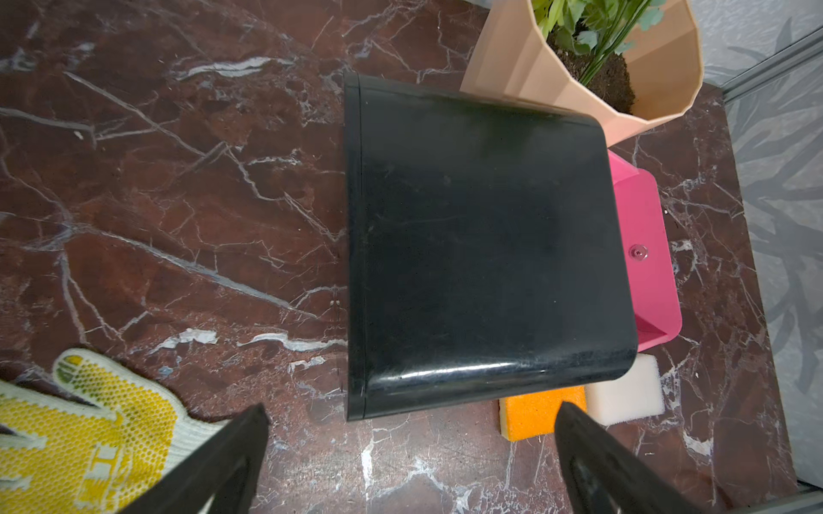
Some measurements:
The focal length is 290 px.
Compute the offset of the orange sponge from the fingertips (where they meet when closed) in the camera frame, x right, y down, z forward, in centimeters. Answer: (13.8, 12.0, 24.2)
